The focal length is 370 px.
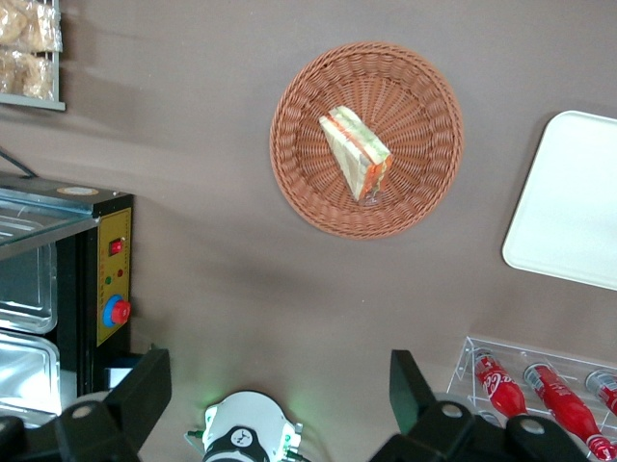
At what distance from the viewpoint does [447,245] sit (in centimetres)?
64.8

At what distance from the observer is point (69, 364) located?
0.622 metres

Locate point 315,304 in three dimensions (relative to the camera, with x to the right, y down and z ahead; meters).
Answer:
(0.008, 0.128, 0.696)

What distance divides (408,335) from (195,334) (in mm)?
411

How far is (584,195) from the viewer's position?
60.5 centimetres

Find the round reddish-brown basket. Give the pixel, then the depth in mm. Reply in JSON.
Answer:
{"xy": [300, 184], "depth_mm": 622}

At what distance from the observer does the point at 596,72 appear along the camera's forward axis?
1.851 feet

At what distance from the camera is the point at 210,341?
0.735 m

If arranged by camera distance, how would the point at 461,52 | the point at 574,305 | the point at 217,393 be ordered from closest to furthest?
the point at 461,52 < the point at 574,305 < the point at 217,393

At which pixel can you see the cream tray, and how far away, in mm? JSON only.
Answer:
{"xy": [568, 207], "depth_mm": 611}

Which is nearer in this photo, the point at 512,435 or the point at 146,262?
the point at 512,435

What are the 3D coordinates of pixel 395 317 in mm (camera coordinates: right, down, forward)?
(156, 150, 689)

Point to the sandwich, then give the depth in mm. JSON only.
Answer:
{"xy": [356, 152], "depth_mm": 516}

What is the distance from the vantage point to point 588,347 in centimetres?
67.4

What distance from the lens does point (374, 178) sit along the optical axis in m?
0.540

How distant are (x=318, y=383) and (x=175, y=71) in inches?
24.60

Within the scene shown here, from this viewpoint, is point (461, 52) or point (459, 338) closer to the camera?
point (461, 52)

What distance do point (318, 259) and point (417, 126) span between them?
0.916 ft

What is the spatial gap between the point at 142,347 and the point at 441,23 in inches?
31.18

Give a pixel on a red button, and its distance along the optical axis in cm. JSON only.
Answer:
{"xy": [116, 247], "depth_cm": 63.9}

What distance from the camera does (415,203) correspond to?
23.65 inches
